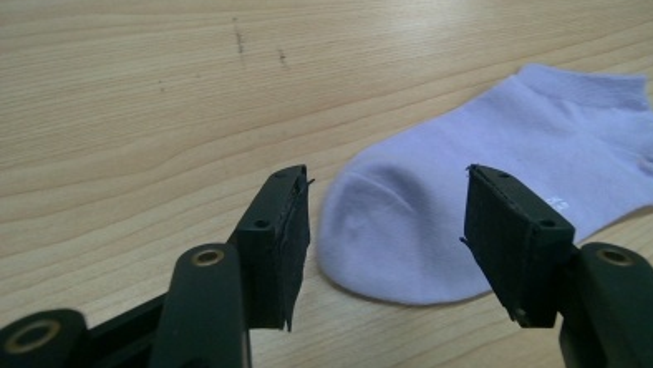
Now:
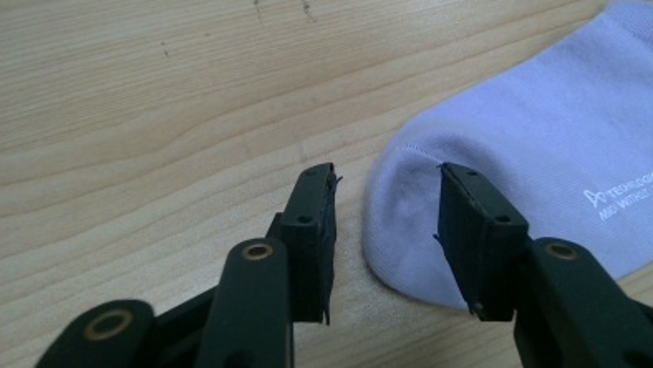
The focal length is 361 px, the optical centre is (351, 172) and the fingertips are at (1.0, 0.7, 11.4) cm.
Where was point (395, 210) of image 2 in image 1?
[343, 222]
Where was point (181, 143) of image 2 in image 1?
[171, 164]
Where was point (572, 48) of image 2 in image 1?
[490, 101]
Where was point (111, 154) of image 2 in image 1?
[111, 172]
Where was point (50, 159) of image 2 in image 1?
[57, 174]
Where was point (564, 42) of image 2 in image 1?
[484, 95]
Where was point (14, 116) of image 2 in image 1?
[27, 137]
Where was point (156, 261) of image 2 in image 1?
[144, 260]
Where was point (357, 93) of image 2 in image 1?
[319, 129]
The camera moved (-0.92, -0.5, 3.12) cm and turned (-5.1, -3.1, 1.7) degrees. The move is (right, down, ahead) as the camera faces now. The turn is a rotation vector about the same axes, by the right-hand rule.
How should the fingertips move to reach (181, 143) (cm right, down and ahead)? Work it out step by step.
In image 1: (171, 164)
Lens distortion: small
Without the rotation = (171, 164) rotated by (5.1, 3.1, -1.7) degrees = (193, 137)
Shift in x = 193 - 181 = 12 px
Pixels from centre = 193 - 351 = -158 px
Depth = (focal length * move right - pixels from centre * move ahead) / shift = (361 * (-0.92) - (-158) * 3.12) / 12 = (-332.12 - (-492.96)) / 12 = 160.84 / 12 = 13.4 cm
Right of the camera = (x - centre x) * depth / focal length = (181 - 351) * 13.4 / 361 = -6.3 cm
Down from the camera = (y - centre y) * depth / focal length = (143 - 172) * 13.4 / 361 = -1.1 cm
From the fingertips = (right, down, depth) - fingertips = (-6.3, -1.1, 13.4) - (1.0, 0.7, 11.4) = (-7.3, -1.8, 2.0) cm
Between the fingers? no
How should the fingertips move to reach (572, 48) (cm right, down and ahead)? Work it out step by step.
In image 1: (490, 101)
Lens distortion: small
Without the rotation = (490, 101) rotated by (5.1, 3.1, -1.7) degrees = (514, 60)
Shift in x = 514 - 572 = -58 px
Pixels from centre = 514 - 351 = 163 px
Depth = (focal length * move right - pixels from centre * move ahead) / shift = (361 * (-0.92) - 163 * 3.12) / (-58) = (-332.12 - 508.56) / (-58) = -840.68 / (-58) = 14.5 cm
Right of the camera = (x - centre x) * depth / focal length = (572 - 351) * 14.5 / 361 = 8.9 cm
Down from the camera = (y - centre y) * depth / focal length = (48 - 172) * 14.5 / 361 = -5.0 cm
From the fingertips = (right, down, depth) - fingertips = (8.9, -5.0, 14.5) - (1.0, 0.7, 11.4) = (7.9, -5.7, 3.1) cm
Between the fingers? no
